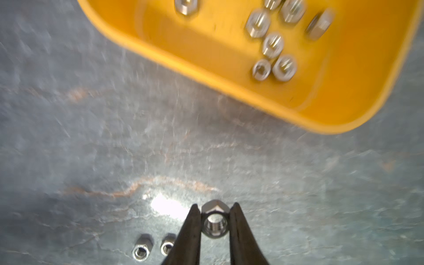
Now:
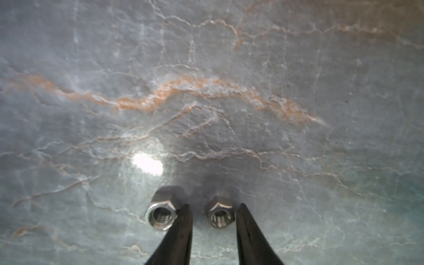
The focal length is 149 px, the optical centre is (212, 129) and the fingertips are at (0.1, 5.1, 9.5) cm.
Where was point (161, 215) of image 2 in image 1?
[140, 251]
